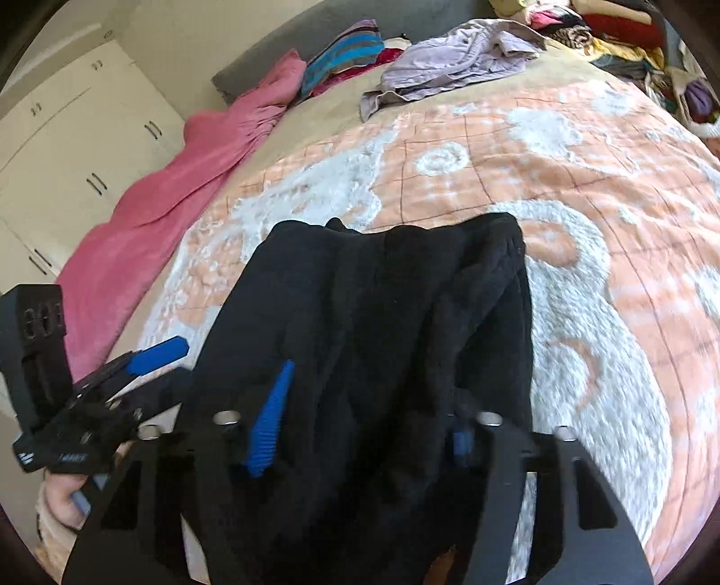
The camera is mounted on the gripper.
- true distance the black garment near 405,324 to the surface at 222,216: 52 centimetres
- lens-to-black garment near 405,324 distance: 13 centimetres
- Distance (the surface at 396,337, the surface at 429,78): 58 centimetres
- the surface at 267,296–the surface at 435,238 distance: 11 centimetres
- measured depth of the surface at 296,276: 18 centimetres
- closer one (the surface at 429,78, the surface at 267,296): the surface at 267,296
